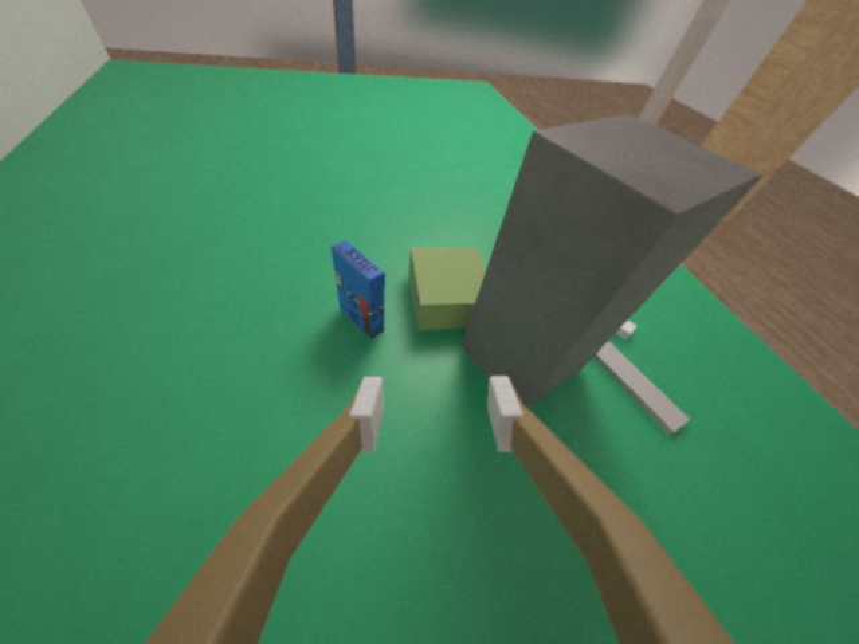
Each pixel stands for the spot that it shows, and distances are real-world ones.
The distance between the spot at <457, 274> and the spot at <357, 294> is 12.4 cm.
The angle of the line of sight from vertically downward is 39°.
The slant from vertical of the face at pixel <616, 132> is 90°.
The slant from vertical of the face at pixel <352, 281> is 0°.
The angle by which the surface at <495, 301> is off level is 90°.
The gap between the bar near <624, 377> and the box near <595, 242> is 2.5 cm.
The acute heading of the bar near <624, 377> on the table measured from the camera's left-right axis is 60°.
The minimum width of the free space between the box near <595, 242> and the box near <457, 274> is 0.5 cm.
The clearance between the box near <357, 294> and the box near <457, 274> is 3.9 cm.
